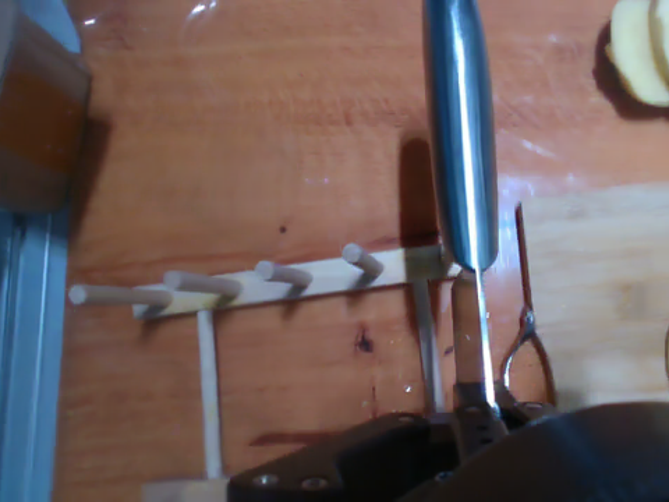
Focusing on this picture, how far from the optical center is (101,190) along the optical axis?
0.41 meters

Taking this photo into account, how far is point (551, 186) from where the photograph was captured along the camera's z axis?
371mm

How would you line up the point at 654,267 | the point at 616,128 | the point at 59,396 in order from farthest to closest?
1. the point at 59,396
2. the point at 616,128
3. the point at 654,267

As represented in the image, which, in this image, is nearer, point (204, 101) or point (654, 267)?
point (654, 267)

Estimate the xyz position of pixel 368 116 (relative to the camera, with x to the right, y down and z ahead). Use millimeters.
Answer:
(21, -84, 393)

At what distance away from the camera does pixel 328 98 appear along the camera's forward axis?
398mm

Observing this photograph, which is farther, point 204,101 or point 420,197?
point 204,101

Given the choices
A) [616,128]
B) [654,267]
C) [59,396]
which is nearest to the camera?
[654,267]

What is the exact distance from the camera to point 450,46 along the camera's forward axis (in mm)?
190

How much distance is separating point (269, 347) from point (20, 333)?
0.530 feet

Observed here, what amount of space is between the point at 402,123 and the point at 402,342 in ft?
0.44

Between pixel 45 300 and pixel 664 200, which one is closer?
pixel 664 200

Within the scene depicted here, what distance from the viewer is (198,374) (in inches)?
15.49

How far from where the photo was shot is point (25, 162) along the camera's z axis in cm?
37.0

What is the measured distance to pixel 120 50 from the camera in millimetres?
422

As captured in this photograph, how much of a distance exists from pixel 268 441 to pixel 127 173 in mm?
190

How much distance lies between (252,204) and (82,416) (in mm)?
169

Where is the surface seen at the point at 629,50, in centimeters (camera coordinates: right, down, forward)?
(16.5, -11.2, 34.5)

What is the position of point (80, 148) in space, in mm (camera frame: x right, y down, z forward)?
(-164, -66, 419)

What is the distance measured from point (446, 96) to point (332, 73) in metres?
0.22

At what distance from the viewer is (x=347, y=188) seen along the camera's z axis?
1.281 ft

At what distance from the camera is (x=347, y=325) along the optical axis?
1.256 feet

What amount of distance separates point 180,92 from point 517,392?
0.28 meters
